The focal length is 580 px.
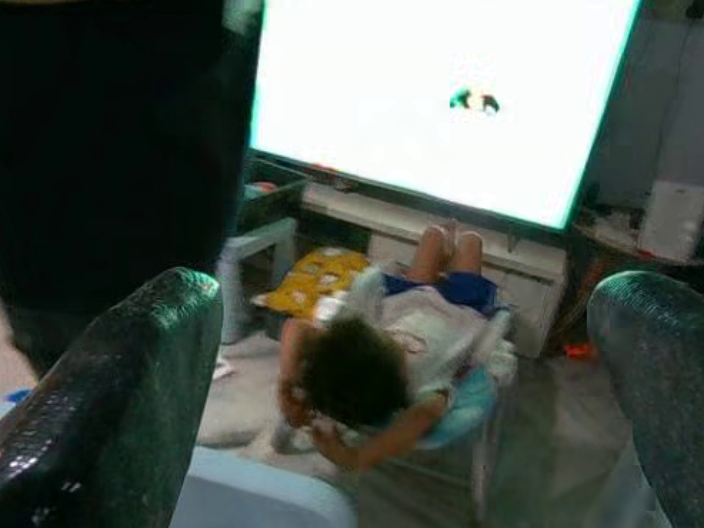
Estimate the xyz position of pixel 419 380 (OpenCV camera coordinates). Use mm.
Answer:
(120, 210, 1051)

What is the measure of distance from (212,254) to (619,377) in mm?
509

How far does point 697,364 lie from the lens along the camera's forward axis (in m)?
0.074

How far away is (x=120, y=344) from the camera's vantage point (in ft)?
0.231

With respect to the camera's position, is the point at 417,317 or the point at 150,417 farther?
the point at 417,317

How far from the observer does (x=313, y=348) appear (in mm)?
983

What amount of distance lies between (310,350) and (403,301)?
341mm

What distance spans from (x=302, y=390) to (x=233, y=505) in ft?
2.069

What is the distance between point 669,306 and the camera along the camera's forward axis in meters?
0.082

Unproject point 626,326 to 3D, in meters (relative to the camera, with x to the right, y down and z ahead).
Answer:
(0.043, 0.010, 0.091)

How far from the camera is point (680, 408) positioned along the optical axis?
0.252ft

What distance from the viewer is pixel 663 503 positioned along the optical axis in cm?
8.3

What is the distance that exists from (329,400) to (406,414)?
0.131 metres

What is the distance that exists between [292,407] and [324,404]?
6.4 centimetres

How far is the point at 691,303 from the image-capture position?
0.083 m

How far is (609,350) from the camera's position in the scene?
0.326 ft

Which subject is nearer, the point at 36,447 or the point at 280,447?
the point at 36,447

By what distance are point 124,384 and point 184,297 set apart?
0.023m

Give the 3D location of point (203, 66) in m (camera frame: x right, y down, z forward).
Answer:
(-0.120, -0.159, 0.465)

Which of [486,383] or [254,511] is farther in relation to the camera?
[486,383]

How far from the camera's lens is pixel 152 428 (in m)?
0.069

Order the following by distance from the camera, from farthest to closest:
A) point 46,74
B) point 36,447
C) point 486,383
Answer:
1. point 486,383
2. point 46,74
3. point 36,447

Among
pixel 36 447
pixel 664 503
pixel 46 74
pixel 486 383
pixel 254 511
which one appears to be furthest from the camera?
pixel 486 383
